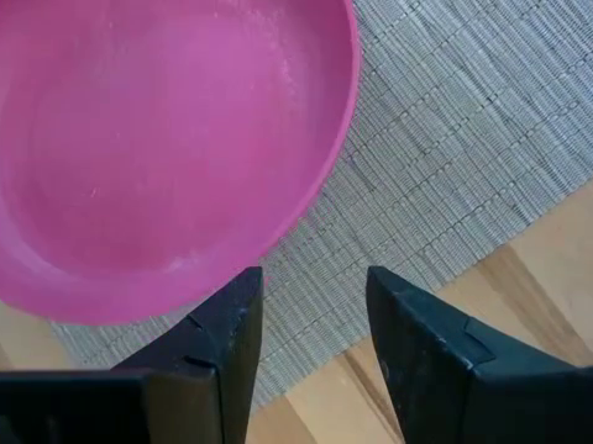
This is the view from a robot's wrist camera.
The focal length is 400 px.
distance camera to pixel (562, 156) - 6.9in
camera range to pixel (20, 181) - 7.3in
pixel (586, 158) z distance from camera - 6.8in
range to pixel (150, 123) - 7.4in
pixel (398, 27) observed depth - 7.2in
